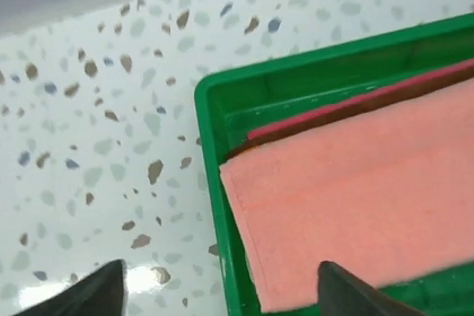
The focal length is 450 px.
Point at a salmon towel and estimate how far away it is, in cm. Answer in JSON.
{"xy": [407, 190], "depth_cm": 32.7}
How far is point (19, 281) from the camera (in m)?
0.452
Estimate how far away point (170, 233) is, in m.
0.430
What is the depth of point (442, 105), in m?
0.328
